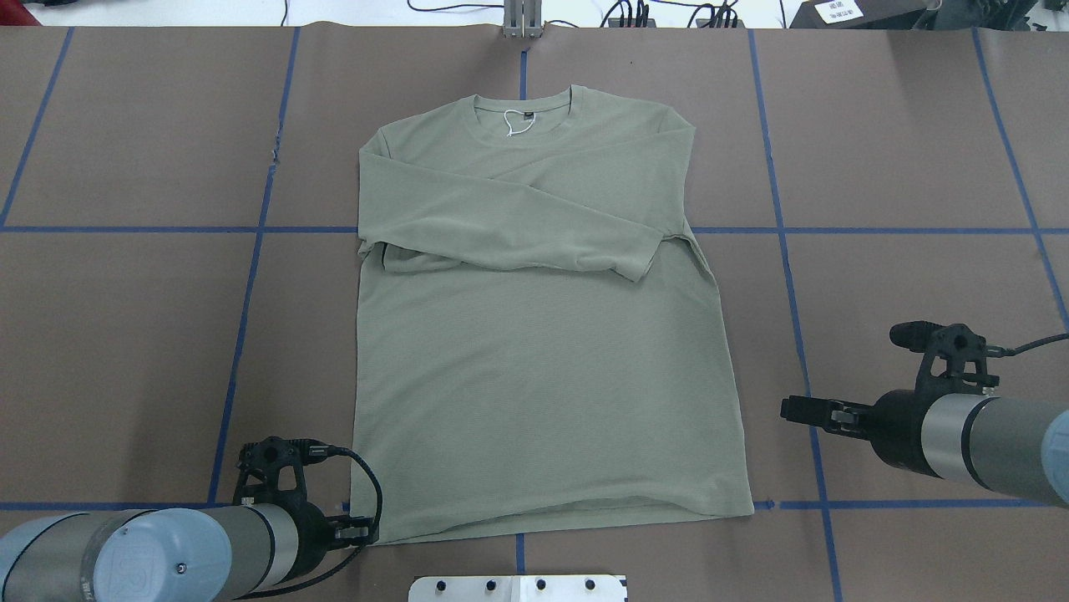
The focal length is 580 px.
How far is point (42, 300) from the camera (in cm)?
85.1
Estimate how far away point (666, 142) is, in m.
0.944
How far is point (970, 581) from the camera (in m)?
0.735
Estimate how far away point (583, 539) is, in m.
0.743
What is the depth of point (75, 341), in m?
0.825
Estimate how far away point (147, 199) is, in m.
0.907
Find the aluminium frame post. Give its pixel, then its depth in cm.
(522, 17), 99.0 cm
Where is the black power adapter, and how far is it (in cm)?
(811, 13), 111.5 cm
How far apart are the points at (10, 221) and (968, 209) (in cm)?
148.4
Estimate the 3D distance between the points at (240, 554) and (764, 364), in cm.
67.4
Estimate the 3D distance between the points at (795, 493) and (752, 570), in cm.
11.3
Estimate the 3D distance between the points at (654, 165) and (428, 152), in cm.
36.2
